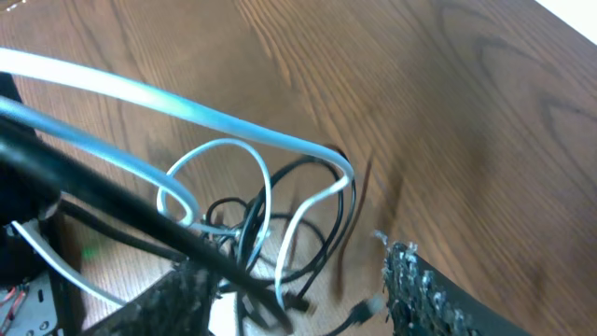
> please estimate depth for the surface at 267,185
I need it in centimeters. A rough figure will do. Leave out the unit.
38
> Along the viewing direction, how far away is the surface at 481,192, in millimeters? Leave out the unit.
344
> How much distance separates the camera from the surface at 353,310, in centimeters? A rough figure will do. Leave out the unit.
33
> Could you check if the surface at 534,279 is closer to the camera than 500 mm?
yep
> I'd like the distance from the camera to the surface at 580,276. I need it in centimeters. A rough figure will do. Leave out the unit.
30
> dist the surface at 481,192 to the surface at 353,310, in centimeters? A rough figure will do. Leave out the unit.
20
